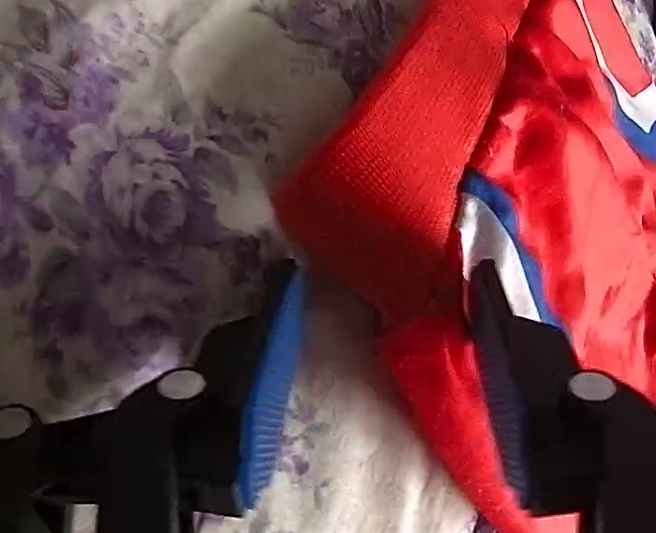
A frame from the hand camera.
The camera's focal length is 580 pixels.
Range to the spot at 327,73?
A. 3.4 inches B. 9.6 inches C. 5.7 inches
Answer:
C. 5.7 inches
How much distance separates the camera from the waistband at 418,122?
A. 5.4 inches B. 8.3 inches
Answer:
A. 5.4 inches
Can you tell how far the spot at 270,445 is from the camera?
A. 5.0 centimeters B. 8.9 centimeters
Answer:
B. 8.9 centimeters
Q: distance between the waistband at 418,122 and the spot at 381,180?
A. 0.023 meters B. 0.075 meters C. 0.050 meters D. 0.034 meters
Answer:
A. 0.023 meters
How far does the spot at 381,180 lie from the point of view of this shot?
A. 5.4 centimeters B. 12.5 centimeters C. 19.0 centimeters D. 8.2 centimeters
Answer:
B. 12.5 centimeters
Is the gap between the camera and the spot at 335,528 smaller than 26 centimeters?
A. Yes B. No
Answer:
A. Yes
